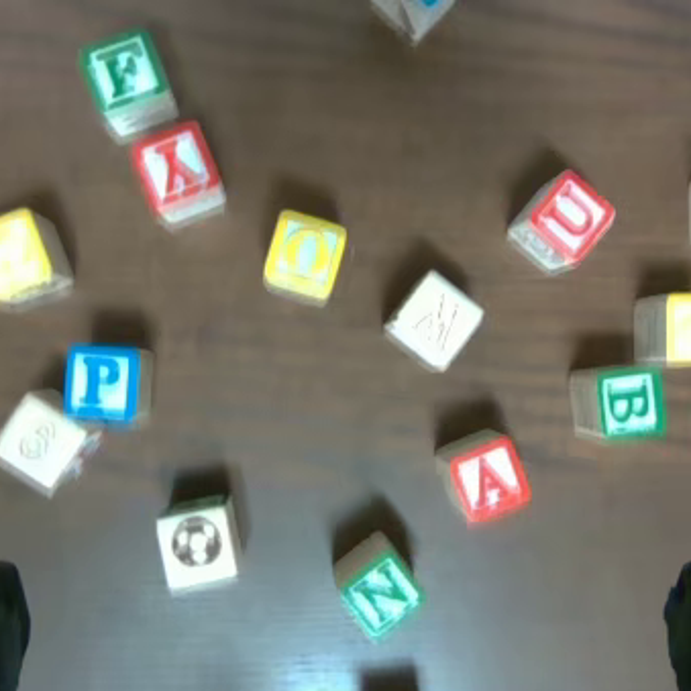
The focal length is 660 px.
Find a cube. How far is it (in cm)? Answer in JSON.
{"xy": [302, 266], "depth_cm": 28.3}
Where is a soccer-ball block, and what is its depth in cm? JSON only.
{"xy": [198, 533], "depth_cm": 28.0}
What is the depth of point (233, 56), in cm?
31.0
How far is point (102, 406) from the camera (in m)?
0.277
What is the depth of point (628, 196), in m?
0.324
